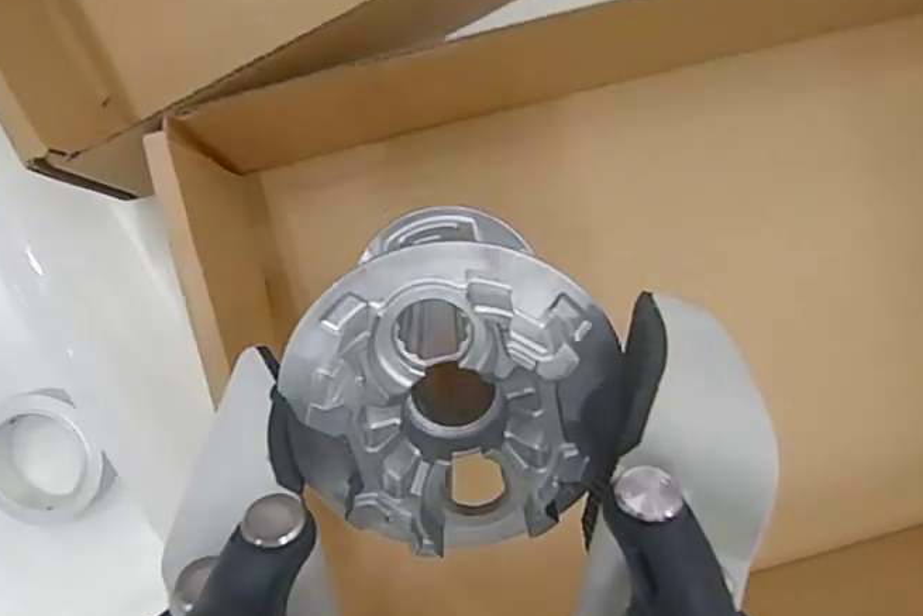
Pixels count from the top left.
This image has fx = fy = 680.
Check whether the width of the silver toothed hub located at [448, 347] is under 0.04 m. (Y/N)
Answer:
N
